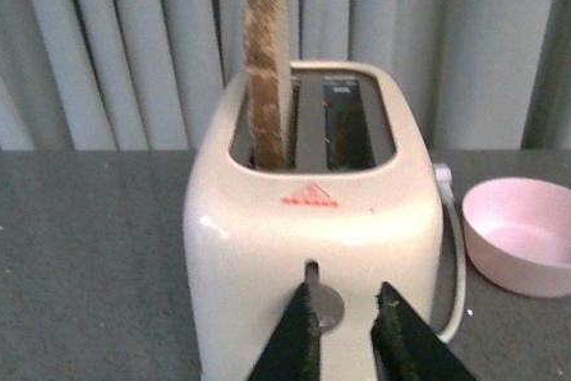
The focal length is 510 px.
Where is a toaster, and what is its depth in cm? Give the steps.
Pixel: (348, 220)
Edge pixels: (185, 255), (438, 255)
Size in pixels = 438 - 185 = 253 px
Physical size ~ 11.3 cm
Distance = focal length * physical size / size in pixels = 510 * 11.3 / 253 = 22.8 cm
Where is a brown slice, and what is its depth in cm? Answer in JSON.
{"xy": [266, 12], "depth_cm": 25.8}
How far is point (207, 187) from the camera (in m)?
0.232
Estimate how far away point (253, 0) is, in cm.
26.4
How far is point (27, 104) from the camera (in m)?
0.595
